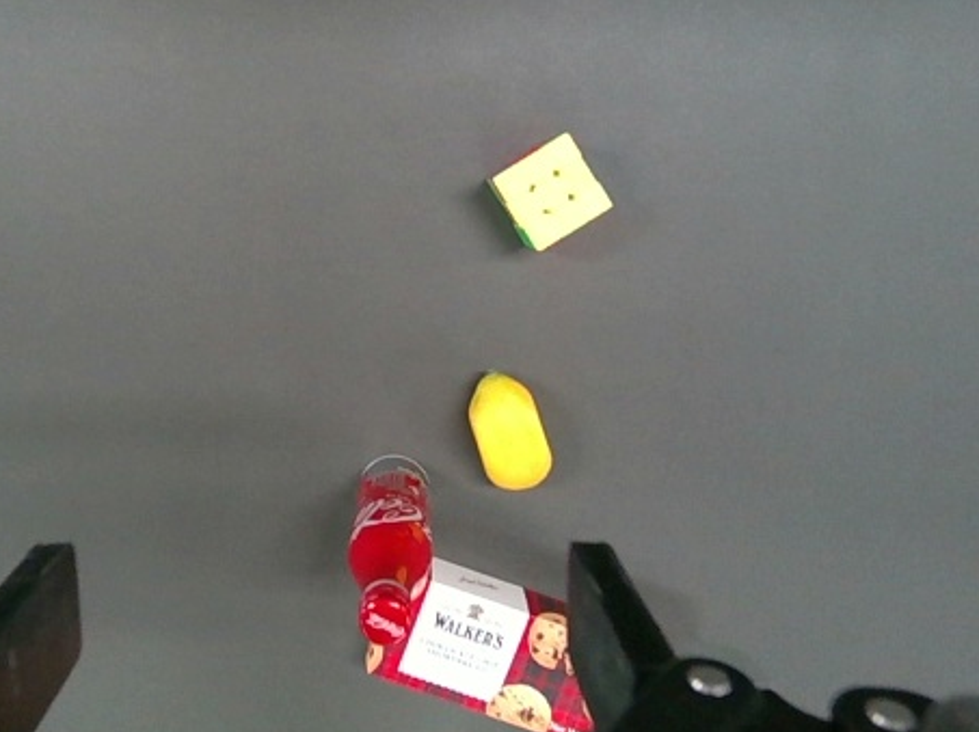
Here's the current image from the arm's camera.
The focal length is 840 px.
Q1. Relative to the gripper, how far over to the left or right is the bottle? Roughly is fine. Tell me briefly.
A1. 2 cm to the right to line up with the bottle.

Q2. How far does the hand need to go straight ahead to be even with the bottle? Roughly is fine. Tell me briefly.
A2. Close to 32 cm.

